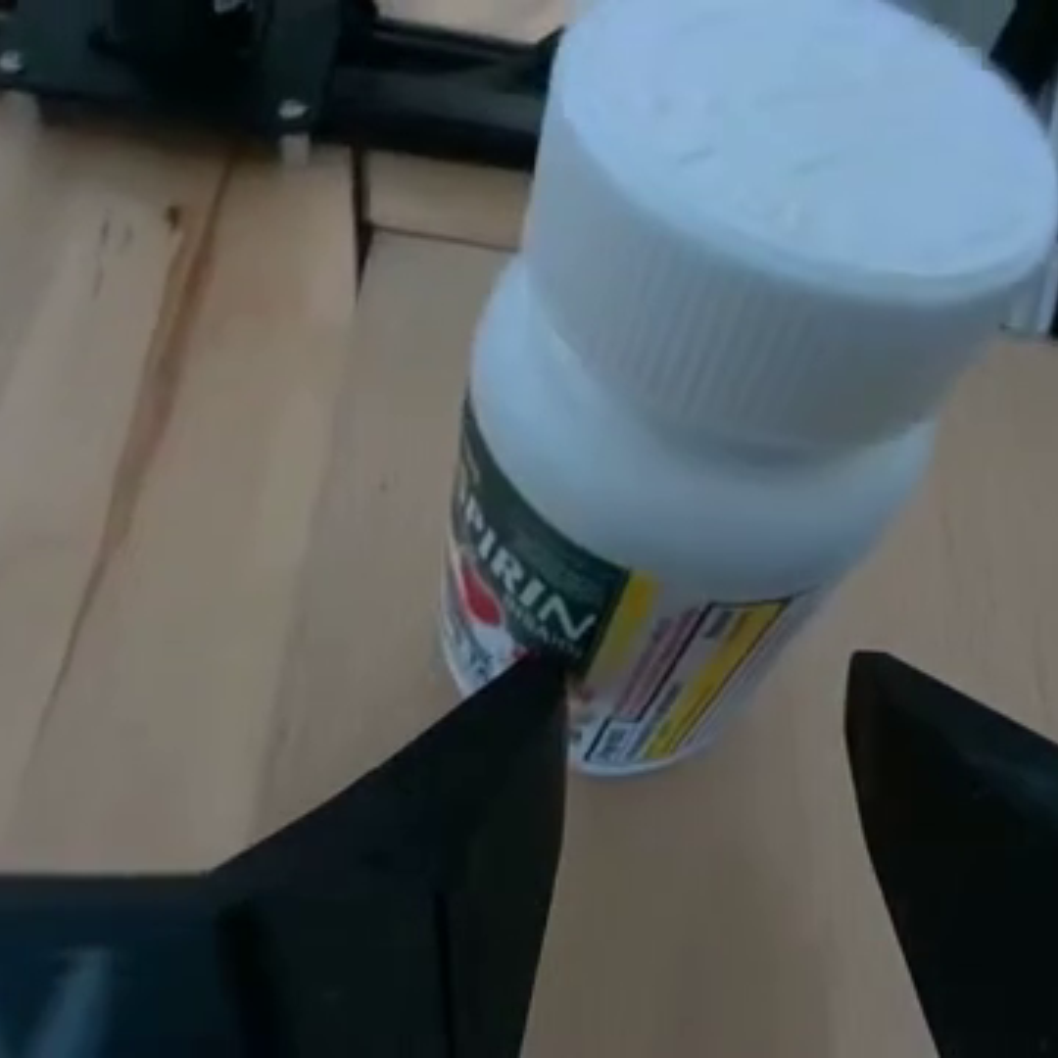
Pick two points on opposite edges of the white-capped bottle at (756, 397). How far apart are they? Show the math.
Physical size ~ 4.7 cm
Opposite edges: (516, 262), (913, 485)
Apparent size = sqrt((913 - 516)**2 + (485 - 262)**2) = 455 px
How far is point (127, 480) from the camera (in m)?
0.32
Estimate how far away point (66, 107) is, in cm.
40.3
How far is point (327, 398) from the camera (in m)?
0.35
